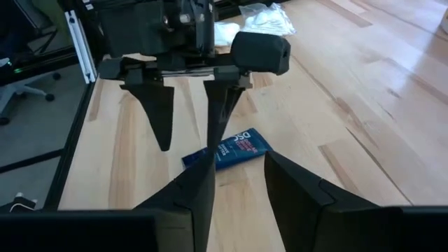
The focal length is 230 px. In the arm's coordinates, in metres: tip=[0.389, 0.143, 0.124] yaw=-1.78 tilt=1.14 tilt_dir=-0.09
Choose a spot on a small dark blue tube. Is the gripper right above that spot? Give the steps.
Small dark blue tube: pixel (227, 150)
Going straight down, the gripper lands at: (272, 246)
Gap right in the image ≈ -0.034 m
Gap up in the image ≈ 0.099 m
Image right, in the arm's axes = (cos(yaw), sin(yaw)) = (cos(-1.78), sin(-1.78)) = (-0.208, -0.978)
Image up, in the arm's axes = (-sin(yaw), cos(yaw)) = (0.978, -0.208)
Move = gap right × image right + gap up × image up = -0.034 × (-0.208, -0.978) + 0.099 × (0.978, -0.208) = (0.104, 0.013) m
Target = tip + move = (0.389, 0.143) + (0.104, 0.013) = (0.493, 0.156) m
Distance to move = √(0.104² + 0.013²) = 0.105 m
Lined up (within 0.02 m)? 0.105 ≥ 0.02, so no
